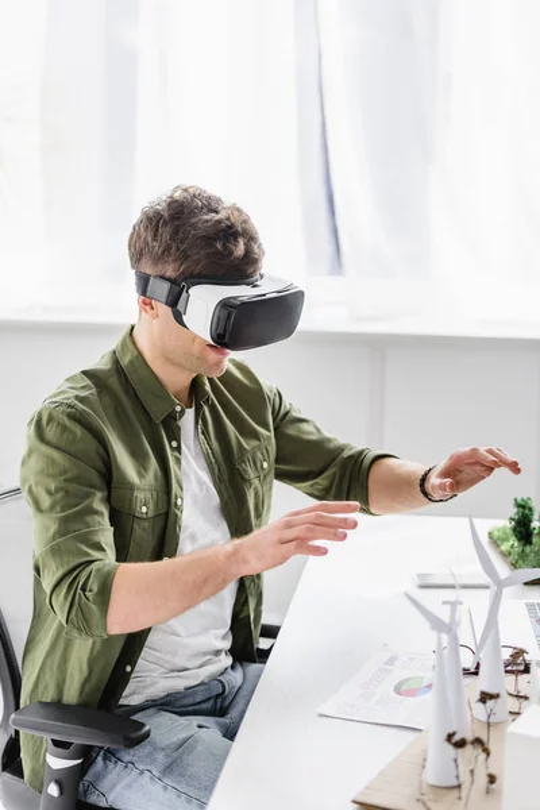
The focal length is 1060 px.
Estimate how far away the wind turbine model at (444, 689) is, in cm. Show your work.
Edges: (418, 598), (437, 787)
Real size ≈ 22.0 cm
Size in the image = sqrt((437 - 418)^2 + (787 - 598)^2) = 190 px
Distance from the camera = focal length * real size / size in the image = 1060 * 22.0 / 190 = 122.7 cm
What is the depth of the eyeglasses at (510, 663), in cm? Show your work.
Edges: (462, 666), (530, 667)
Real size ≈ 10.2 cm
Size in the image = sqrt((530 - 462)^2 + (667 - 666)^2) = 68 px
Distance from the camera = focal length * real size / size in the image = 1060 * 10.2 / 68 = 159.0 cm
